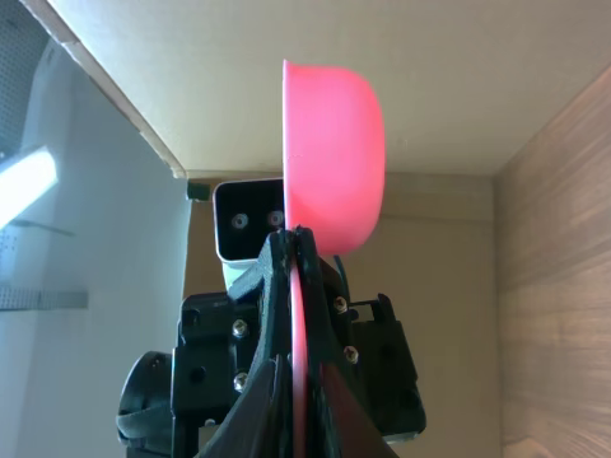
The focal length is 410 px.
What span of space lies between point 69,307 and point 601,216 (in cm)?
230.3

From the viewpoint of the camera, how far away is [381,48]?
1.858ft

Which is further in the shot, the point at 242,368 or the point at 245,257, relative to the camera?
the point at 245,257

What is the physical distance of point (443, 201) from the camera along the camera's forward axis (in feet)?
3.162

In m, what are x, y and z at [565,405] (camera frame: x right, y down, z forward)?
(0.402, 0.272, 0.638)

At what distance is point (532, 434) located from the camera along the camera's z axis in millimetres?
733

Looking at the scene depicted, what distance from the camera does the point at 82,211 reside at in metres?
2.198

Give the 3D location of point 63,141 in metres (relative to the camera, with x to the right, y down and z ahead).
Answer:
(-1.349, -0.485, 2.256)

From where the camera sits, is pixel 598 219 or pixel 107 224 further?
pixel 107 224

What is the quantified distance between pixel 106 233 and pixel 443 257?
1845 mm

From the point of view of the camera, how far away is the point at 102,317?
2109 mm

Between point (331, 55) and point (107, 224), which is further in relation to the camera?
point (107, 224)

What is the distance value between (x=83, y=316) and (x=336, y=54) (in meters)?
2.069

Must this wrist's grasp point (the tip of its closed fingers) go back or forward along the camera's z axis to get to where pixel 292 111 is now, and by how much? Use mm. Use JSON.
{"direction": "forward", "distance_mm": 30}

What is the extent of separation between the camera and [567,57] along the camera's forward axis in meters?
0.566

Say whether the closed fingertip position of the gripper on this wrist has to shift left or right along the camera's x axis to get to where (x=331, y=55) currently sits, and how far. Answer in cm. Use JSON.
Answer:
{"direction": "right", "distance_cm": 3.9}

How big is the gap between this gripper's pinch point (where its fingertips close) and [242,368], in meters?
0.068

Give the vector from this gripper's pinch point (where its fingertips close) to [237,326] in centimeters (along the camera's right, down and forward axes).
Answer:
(-2.4, 0.3, 6.3)

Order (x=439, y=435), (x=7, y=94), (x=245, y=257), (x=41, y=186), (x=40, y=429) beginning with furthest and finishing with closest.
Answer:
(x=40, y=429), (x=7, y=94), (x=41, y=186), (x=439, y=435), (x=245, y=257)

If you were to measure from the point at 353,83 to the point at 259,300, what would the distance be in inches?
3.30

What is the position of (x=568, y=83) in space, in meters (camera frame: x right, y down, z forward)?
(0.394, -0.218, 0.618)

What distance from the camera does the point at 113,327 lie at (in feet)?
6.879

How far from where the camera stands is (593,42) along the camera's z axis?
533 millimetres

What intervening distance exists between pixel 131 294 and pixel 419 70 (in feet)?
6.349

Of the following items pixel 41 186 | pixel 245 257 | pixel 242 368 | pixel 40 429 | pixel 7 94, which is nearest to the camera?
pixel 242 368

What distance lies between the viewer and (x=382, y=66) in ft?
1.988

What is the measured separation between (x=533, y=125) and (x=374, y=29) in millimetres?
388
